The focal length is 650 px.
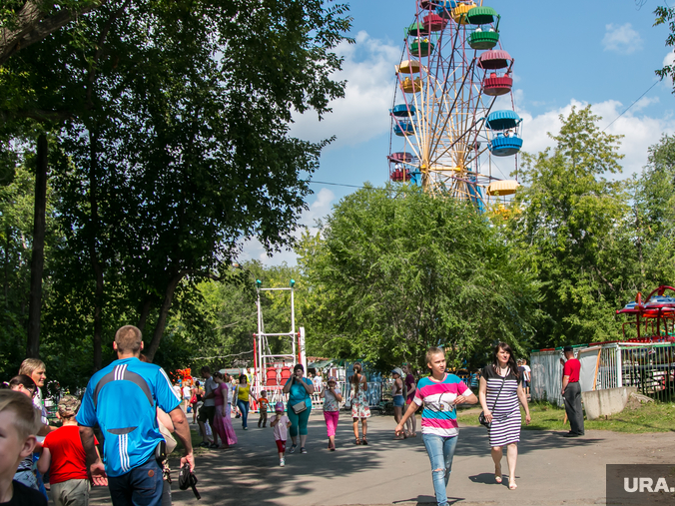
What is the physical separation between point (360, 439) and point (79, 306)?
7578mm

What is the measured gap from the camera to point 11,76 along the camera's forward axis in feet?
41.1

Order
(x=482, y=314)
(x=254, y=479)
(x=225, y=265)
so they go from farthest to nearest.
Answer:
(x=482, y=314)
(x=225, y=265)
(x=254, y=479)

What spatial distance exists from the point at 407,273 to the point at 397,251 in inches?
39.3

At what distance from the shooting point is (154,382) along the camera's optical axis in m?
4.74

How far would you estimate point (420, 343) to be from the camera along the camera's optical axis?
2371cm

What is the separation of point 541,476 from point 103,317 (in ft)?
37.5

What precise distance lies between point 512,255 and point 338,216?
10.1 m

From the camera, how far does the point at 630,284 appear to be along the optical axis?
32.1 m

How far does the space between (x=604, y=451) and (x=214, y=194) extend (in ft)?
28.7

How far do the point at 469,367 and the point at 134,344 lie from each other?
23.3 meters

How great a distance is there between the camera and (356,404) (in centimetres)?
1363

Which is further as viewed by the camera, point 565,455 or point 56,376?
point 56,376

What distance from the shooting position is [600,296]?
1239 inches

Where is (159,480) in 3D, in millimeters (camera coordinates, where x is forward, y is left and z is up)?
(4680, 1284, -1641)

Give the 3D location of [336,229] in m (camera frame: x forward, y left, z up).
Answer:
(25.00, 0.06, 0.92)

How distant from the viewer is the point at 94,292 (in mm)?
15853

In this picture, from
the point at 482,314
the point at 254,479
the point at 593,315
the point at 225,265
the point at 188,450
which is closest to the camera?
the point at 188,450

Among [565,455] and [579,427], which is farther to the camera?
[579,427]

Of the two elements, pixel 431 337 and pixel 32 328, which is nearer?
pixel 32 328

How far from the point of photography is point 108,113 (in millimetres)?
14243

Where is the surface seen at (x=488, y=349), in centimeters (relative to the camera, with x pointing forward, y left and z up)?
(2526, -591, -379)

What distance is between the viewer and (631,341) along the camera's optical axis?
56.6 ft
